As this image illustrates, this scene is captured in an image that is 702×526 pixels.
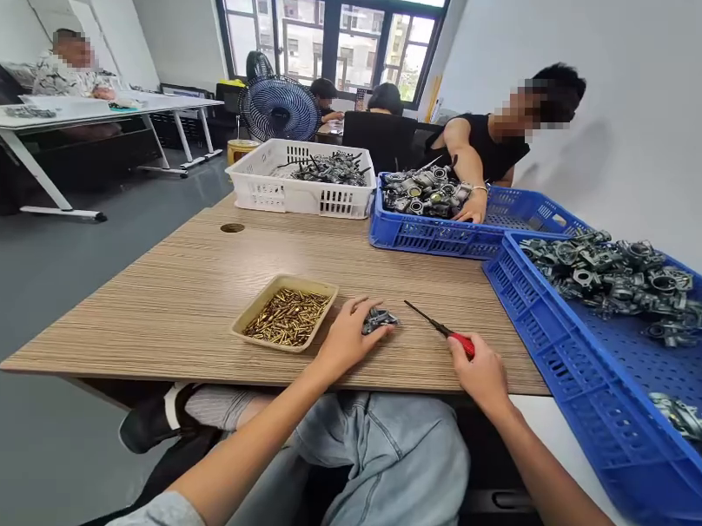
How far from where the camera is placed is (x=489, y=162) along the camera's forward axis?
3.975 ft

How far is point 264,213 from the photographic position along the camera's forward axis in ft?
2.83

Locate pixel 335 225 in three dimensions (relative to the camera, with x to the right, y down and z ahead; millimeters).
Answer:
(-45, -150, 830)

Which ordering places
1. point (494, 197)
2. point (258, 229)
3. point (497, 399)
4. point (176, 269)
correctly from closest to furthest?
point (497, 399)
point (176, 269)
point (258, 229)
point (494, 197)

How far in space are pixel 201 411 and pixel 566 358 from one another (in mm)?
636

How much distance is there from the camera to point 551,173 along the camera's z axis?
112.8cm

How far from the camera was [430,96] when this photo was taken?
3.53 m

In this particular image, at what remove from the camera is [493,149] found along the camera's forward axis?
3.711 feet

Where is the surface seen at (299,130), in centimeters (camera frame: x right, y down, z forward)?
(-29.3, -100.9, 160.1)

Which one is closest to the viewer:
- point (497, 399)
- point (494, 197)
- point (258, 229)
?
point (497, 399)

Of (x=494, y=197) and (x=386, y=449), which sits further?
(x=494, y=197)

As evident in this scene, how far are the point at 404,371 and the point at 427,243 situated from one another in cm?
43.7

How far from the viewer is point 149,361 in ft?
1.38

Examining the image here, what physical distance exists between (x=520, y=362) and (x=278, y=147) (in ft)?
4.35

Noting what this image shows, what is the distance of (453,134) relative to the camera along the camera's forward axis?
0.96 meters

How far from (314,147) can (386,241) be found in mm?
862

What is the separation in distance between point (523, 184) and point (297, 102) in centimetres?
135.5

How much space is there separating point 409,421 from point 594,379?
28.6 cm

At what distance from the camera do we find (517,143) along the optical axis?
1.11m

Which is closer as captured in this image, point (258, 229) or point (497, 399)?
point (497, 399)

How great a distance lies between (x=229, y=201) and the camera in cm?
87.3

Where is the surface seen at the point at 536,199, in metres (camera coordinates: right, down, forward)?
(0.700, -0.316, 0.987)
